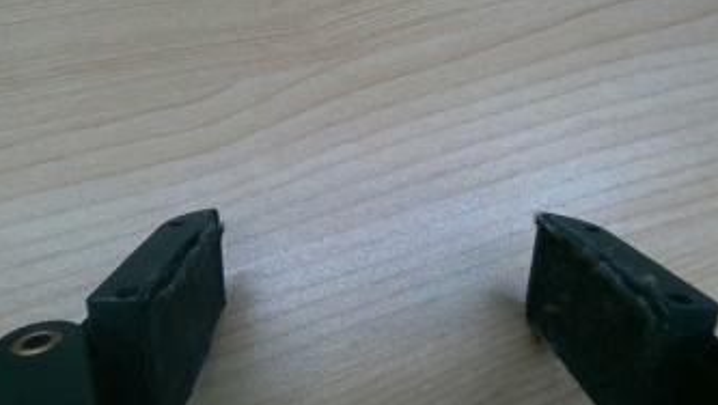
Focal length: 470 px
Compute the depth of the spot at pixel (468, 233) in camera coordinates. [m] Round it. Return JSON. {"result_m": 0.12}
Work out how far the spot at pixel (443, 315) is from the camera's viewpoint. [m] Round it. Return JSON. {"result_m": 0.11}
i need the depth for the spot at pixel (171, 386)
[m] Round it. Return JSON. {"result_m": 0.06}
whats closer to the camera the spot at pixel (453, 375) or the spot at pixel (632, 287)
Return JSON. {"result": "spot at pixel (632, 287)"}
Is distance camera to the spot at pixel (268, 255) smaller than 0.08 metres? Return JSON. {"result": false}
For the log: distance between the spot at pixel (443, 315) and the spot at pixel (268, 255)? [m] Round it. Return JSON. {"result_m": 0.05}
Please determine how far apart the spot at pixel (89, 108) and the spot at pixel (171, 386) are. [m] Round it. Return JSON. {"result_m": 0.10}
